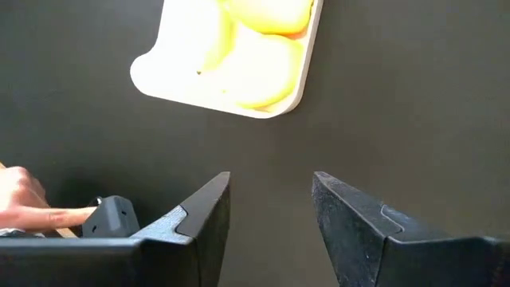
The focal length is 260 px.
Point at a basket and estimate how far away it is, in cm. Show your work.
Pixel: (152, 76)
Endpoints: (158, 33), (309, 63)
Size in the image = √((309 − 158)² + (63 − 33)²) = 154 px
Actual size ≈ 13.8 cm
Distance = focal length × actual size / size in the image = 260 × 13.8 / 154 = 23.3 cm
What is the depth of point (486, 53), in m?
0.208
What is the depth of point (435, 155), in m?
0.220
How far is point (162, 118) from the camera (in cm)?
29.6
